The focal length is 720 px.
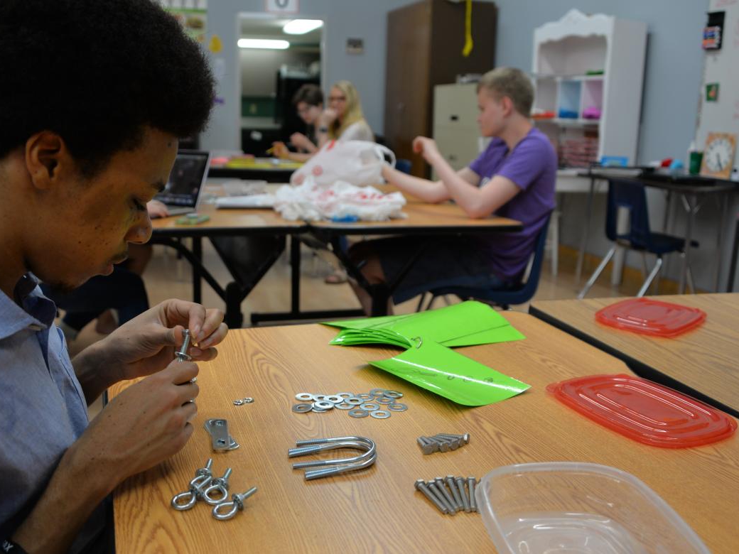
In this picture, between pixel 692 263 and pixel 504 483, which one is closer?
pixel 504 483

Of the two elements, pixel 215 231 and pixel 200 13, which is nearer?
pixel 215 231

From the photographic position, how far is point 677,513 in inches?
32.7

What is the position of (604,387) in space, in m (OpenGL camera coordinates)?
(0.37, -0.18, -1.17)

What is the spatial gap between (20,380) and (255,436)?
34cm

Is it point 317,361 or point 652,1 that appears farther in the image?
point 652,1

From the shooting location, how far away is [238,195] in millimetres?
3411

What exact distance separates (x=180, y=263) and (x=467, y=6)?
12.7 ft

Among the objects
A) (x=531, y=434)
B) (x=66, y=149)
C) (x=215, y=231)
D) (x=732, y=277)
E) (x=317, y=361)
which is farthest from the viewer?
(x=732, y=277)

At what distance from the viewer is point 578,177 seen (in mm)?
5349

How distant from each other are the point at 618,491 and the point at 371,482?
28cm

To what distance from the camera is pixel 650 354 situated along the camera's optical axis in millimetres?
1337

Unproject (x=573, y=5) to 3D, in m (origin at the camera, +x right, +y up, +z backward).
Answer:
(1.61, 2.16, -5.83)

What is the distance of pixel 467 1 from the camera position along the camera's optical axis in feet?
22.7

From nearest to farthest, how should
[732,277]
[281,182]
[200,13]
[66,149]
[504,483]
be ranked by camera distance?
[66,149] < [504,483] < [732,277] < [281,182] < [200,13]

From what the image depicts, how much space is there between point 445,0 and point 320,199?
15.4ft

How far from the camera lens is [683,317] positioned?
5.02ft

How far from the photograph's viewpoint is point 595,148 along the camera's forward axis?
551 cm

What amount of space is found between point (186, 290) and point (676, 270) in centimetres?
323

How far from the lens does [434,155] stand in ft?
10.5

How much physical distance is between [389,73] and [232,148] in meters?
1.91

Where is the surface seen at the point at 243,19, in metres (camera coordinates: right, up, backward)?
(-1.40, 2.86, -7.92)

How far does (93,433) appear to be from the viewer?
800 mm
